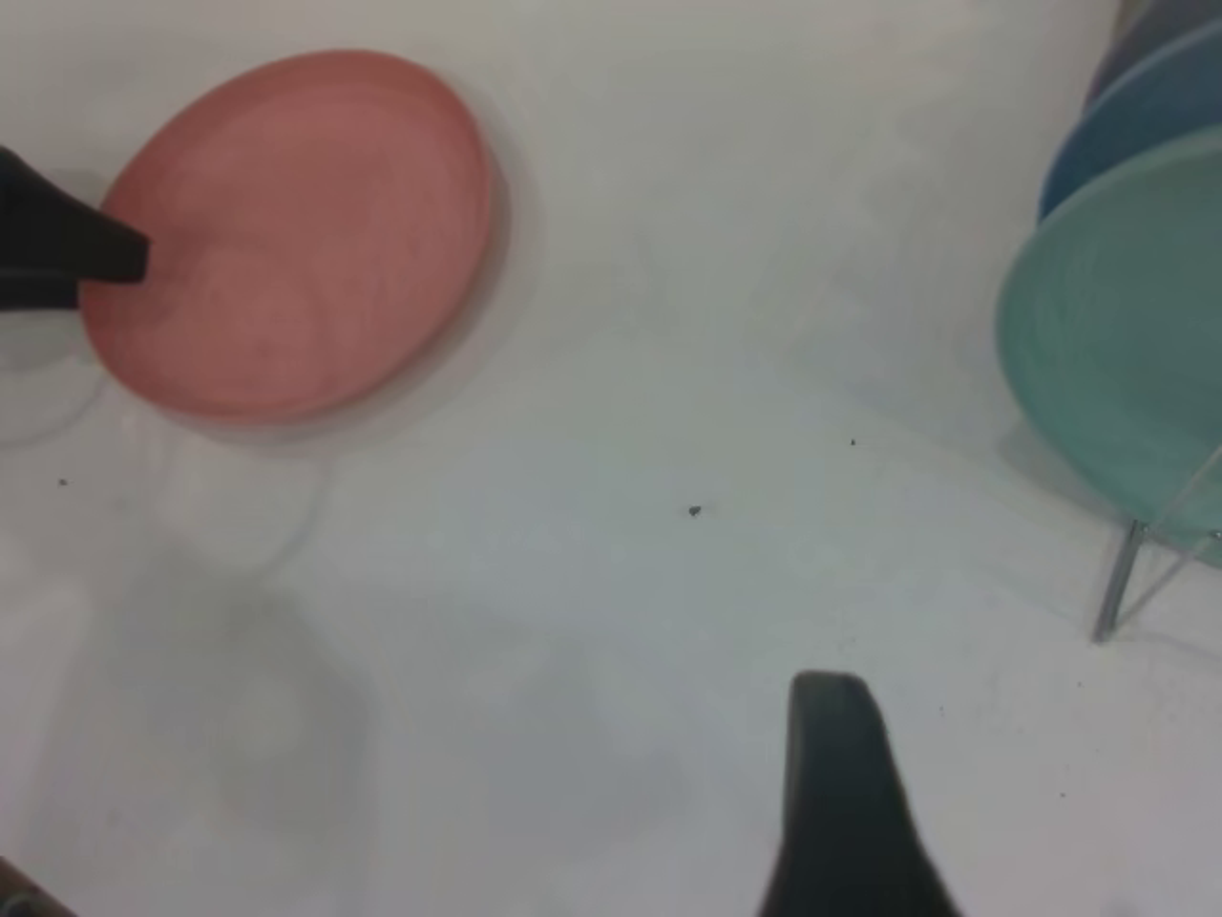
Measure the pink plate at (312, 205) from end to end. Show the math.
Real size ≈ 20.3 cm
Edges: (138, 393), (445, 86)
Size in pixels = √((445 - 138)² + (393 - 86)²) = 434 px
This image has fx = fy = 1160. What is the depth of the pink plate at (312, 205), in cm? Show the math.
Depth = focal length × real size / size in pixels = 1160 × 20.3 / 434 = 54.3 cm
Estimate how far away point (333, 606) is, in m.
0.47
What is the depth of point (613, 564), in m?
0.45
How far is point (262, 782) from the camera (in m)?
0.45
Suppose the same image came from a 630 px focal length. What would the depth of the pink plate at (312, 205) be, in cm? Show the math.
Depth = focal length × real size / size in pixels = 630 × 20.3 / 434 = 29.5 cm
